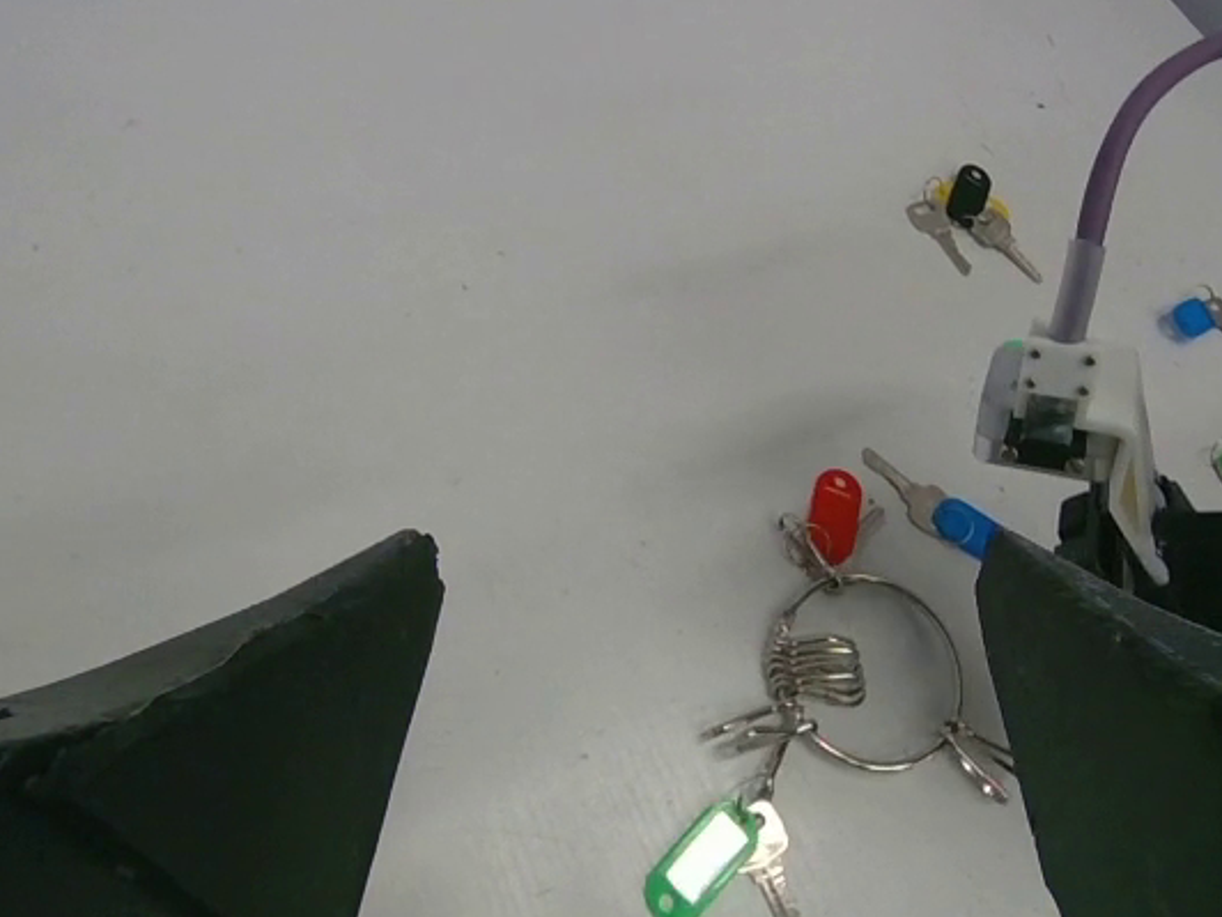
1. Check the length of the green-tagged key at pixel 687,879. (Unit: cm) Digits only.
4.8
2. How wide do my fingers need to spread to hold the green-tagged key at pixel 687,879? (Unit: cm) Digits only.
2.2
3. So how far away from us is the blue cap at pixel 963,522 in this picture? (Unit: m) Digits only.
0.418
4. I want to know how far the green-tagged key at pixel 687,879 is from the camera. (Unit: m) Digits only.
0.316
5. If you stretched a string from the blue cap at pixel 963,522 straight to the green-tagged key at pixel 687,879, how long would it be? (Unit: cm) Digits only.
19.9
